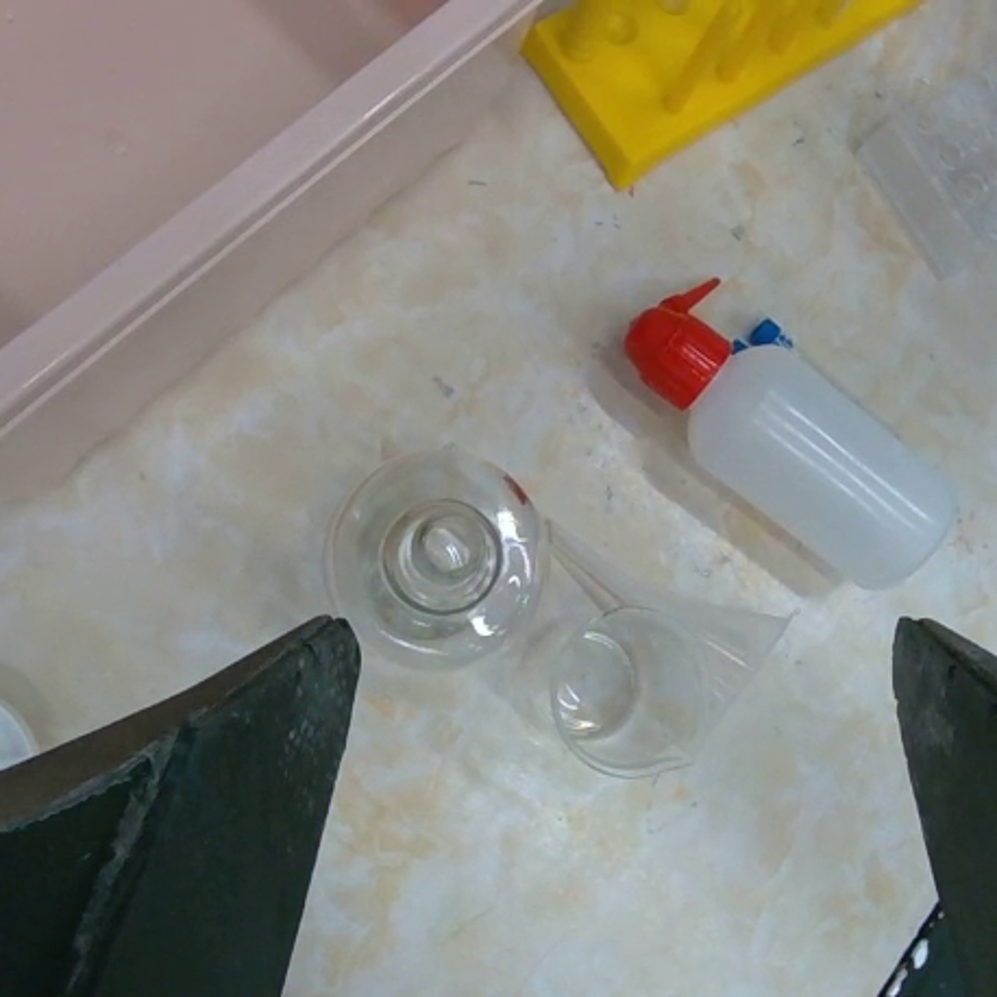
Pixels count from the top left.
Query: With columns numbered from the left edge, is the column shift that would bring the white squeeze bottle at (x=786, y=440) to the centre positive or negative?
Result: negative
Query: Scanning sideways across the image, starting from which edge, right or left, would the cap at (x=678, y=353) turn up later?
Result: left
